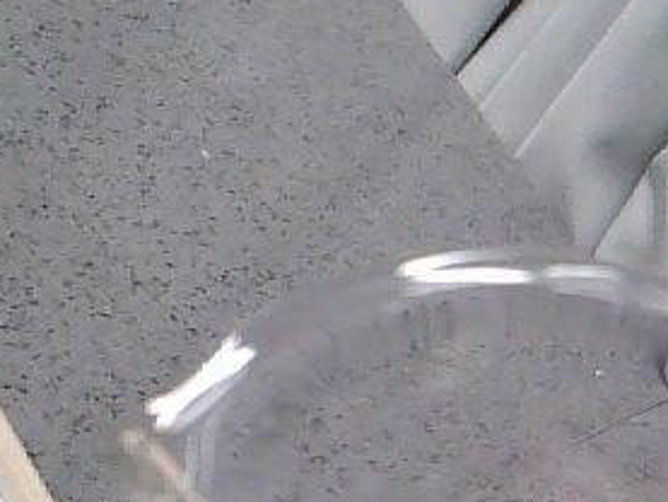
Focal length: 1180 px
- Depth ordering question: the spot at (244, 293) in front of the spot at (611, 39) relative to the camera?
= Yes
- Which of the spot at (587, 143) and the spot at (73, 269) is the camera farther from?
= spot at (587, 143)
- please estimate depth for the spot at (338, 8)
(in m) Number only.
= 0.572
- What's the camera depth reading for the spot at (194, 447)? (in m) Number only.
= 0.158
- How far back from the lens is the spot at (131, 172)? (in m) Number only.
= 0.411
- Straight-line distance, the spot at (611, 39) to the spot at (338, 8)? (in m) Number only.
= 0.130
